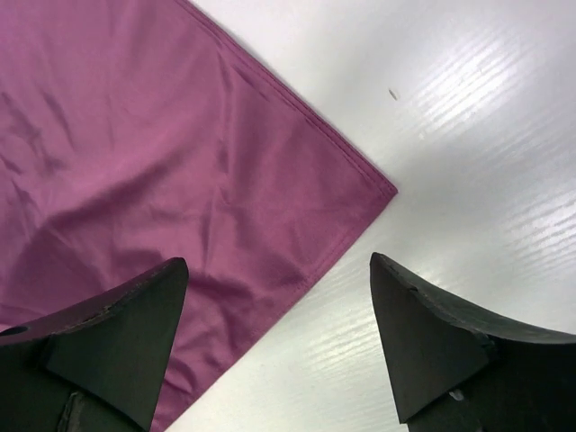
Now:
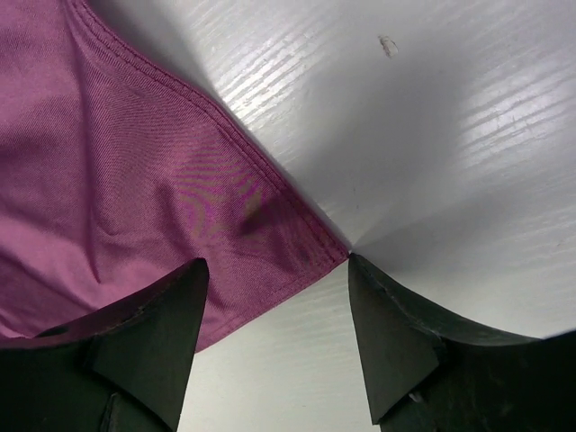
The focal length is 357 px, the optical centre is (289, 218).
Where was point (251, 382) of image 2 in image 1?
[315, 372]
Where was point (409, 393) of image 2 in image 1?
on the gripper
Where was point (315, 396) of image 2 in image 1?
[369, 380]
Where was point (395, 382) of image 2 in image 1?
on the gripper
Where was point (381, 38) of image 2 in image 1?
[388, 90]
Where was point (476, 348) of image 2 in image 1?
on the gripper
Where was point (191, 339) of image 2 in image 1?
on the gripper
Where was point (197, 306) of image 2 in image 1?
on the gripper
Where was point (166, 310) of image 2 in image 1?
on the gripper
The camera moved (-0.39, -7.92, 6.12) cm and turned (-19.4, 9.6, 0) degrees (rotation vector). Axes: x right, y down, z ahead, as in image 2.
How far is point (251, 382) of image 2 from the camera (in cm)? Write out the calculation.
Match in image 1: (315, 372)
Lens distortion: small
With the camera's turn undone = (315, 372) rotated by (19.4, -9.6, 0) degrees = (255, 242)
Shift in y = 242 - 382 = -140 px
Pixels from centre = 242 - 218 = 24 px
Depth = (focal length * move down - pixels from centre * move ahead) / shift = (357 * (-7.92) - 24 * 6.12) / (-140) = (-2827.44 - 146.88) / (-140) = -2974.32 / (-140) = 21.2 cm
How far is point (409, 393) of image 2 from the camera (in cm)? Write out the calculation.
Match in image 1: it moves with the camera, so can't triangulate
Depth ≈ 7.6 cm
